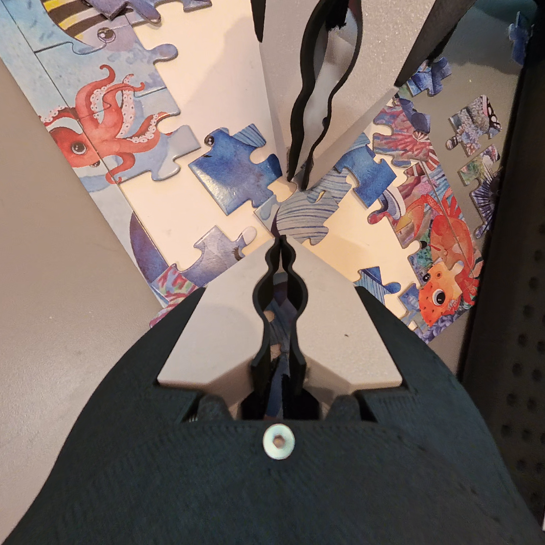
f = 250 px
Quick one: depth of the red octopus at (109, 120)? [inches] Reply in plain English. The distance from the camera to the red octopus at (109, 120) is 5 in.
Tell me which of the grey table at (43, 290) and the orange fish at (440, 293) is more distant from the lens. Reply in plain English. Between the grey table at (43, 290) and the orange fish at (440, 293), the greater distance from the camera belongs to the orange fish.
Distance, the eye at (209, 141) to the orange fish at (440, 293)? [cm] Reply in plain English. A straight line from the eye at (209, 141) to the orange fish at (440, 293) would be 19 cm long.
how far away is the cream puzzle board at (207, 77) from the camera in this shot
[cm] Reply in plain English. From the viewpoint of this photo, the cream puzzle board at (207, 77) is 14 cm away.
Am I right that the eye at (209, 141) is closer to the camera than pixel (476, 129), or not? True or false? true
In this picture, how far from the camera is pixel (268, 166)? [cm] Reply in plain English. Pixel (268, 166) is at a depth of 15 cm.
